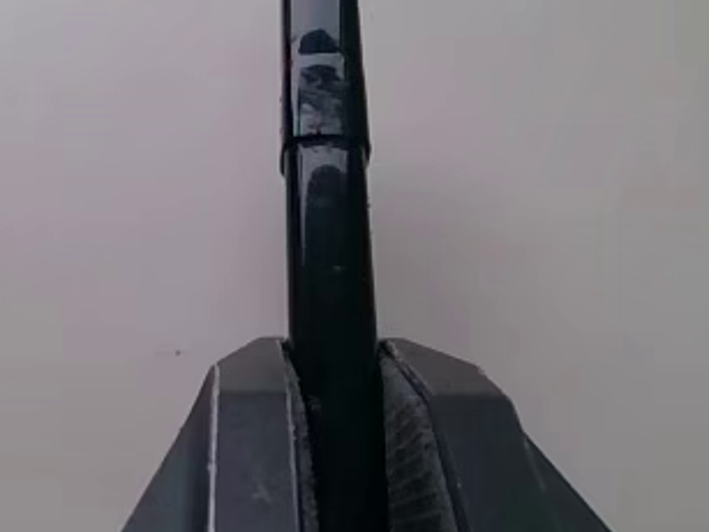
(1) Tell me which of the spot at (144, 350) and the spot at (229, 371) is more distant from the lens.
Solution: The spot at (144, 350)
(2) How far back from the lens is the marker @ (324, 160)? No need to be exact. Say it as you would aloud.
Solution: Ten centimetres
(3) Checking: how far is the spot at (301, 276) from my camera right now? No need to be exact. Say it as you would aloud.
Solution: Nine centimetres
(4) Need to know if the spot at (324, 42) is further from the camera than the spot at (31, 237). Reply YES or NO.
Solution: NO
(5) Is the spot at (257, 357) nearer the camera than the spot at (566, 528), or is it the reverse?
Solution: The spot at (566, 528)
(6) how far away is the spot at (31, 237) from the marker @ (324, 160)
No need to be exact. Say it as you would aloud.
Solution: Five centimetres
